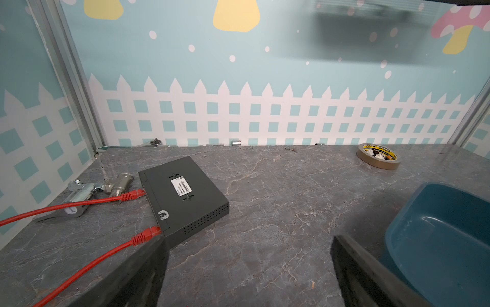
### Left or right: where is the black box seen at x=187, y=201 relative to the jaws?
left

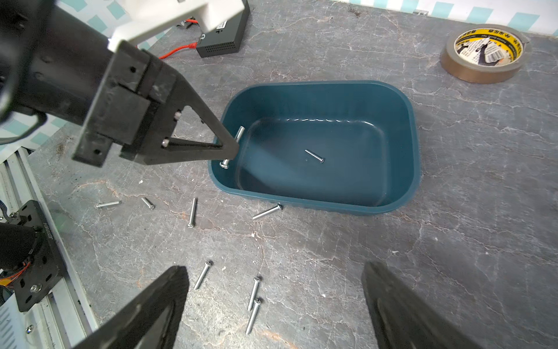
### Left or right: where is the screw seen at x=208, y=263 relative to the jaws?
left

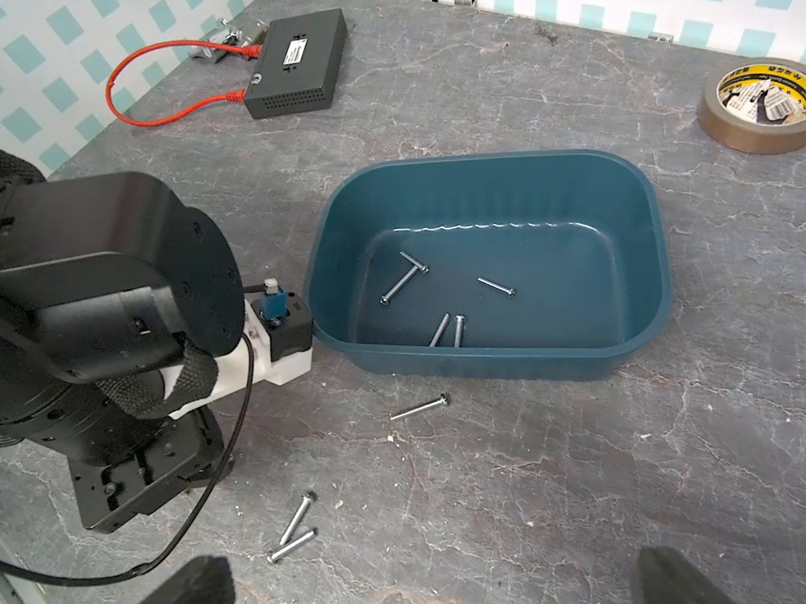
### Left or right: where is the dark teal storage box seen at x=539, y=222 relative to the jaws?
right

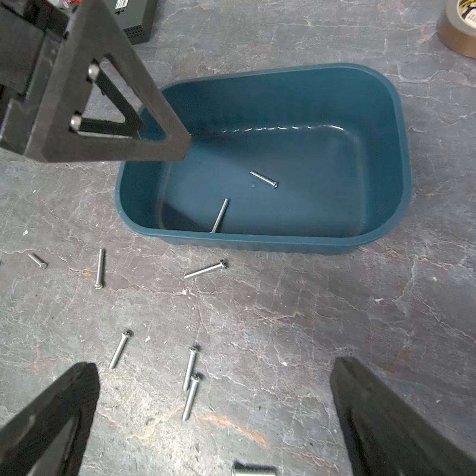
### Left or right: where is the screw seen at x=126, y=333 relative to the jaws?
left

